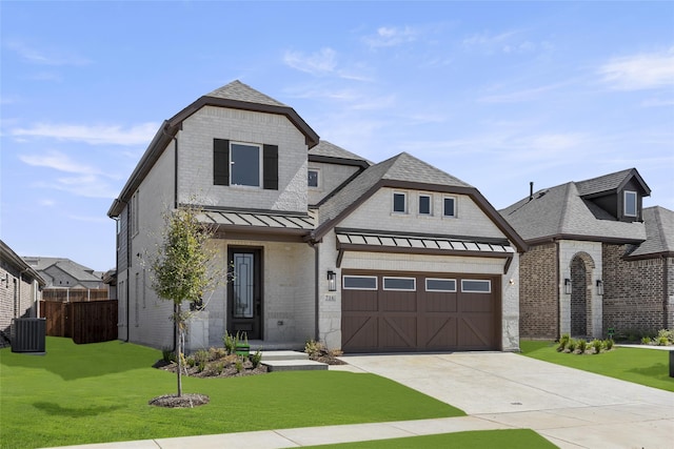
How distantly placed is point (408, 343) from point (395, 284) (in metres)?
1.92

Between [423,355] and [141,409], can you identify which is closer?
[141,409]

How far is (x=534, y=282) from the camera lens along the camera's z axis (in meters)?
28.0

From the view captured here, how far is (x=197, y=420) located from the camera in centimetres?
1080

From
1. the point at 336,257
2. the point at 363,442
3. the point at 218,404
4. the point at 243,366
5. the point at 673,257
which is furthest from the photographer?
the point at 673,257

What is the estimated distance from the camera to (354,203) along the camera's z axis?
67.6 feet

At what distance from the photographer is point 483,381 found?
16.5 meters

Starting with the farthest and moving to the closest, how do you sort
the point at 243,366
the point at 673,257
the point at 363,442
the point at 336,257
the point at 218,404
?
1. the point at 673,257
2. the point at 336,257
3. the point at 243,366
4. the point at 218,404
5. the point at 363,442

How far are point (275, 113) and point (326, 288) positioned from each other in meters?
5.92

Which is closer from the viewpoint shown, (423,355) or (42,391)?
(42,391)

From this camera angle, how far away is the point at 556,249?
26.8 m

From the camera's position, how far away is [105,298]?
51969mm

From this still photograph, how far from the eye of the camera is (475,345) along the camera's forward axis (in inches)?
880

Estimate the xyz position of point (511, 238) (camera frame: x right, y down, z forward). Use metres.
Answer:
(6.06, 0.48, 23.02)

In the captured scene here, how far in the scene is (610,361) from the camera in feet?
66.1

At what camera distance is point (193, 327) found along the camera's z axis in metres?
18.8

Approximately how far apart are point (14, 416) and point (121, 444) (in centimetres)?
240

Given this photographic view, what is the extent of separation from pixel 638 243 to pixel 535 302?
16.8 feet

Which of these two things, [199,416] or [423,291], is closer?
[199,416]

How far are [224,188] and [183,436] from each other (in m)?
11.4

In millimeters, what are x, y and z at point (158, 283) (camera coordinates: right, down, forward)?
(-3683, 1217, 13664)

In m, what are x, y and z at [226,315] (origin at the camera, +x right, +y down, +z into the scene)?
(-3.34, 2.78, 20.09)

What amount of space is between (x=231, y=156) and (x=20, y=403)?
10.8 meters
